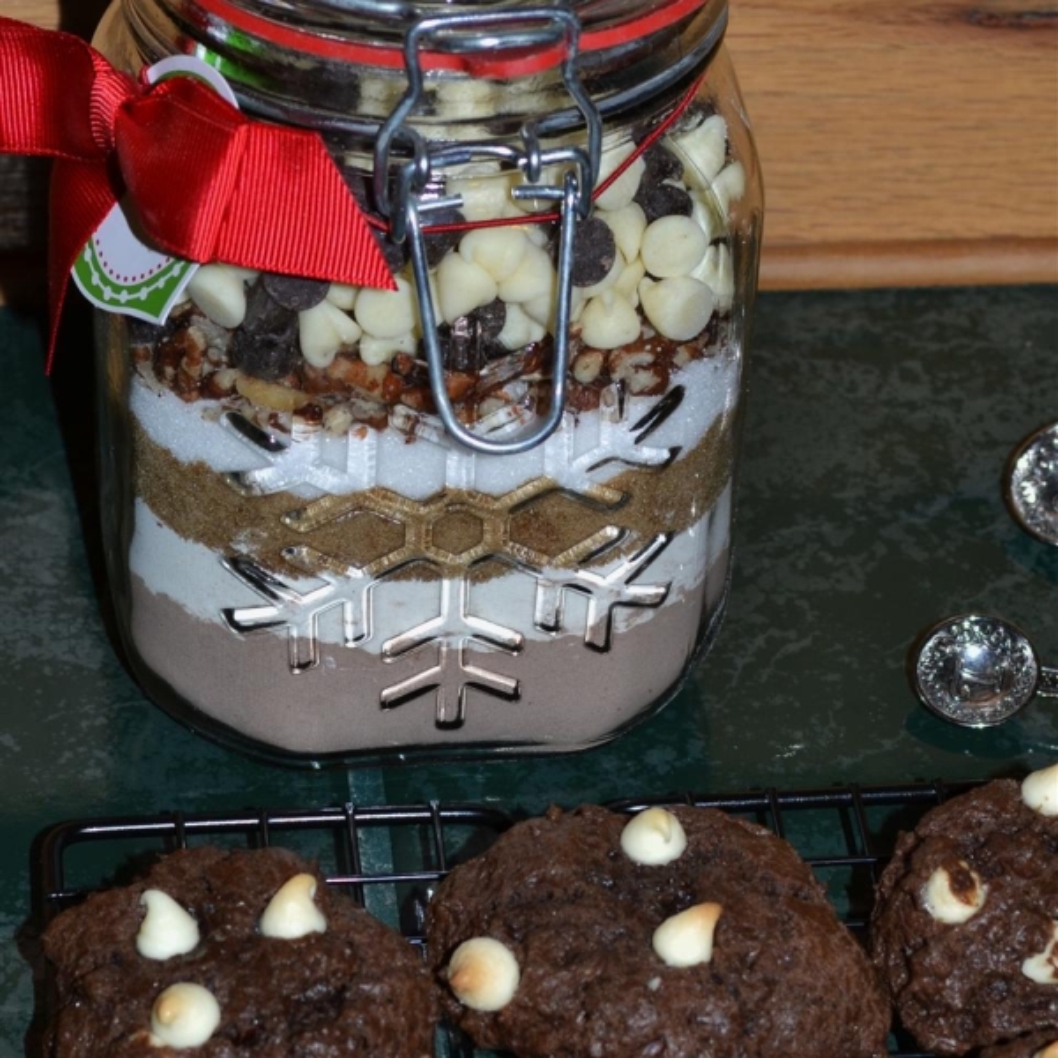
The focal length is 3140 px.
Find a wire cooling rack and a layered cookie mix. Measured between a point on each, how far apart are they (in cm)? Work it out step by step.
Wire cooling rack: pixel (455, 833), depth: about 57.1 cm
Layered cookie mix: pixel (420, 521), depth: about 53.7 cm
Offset in the image plane: about 5.7 cm
Depth offset = 57.1 - 53.7 = 3.4 cm
Straight-line distance = sqrt(offset in the image plane^2 + depth offset^2) = sqrt(5.7^2 + 3.4^2) = 6.6 cm
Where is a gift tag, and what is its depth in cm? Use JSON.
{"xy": [119, 238], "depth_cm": 52.5}
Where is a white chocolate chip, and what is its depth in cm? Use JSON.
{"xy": [484, 974], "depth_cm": 49.0}
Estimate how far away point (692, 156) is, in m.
0.539
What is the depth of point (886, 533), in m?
0.645
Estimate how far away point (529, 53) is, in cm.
49.1
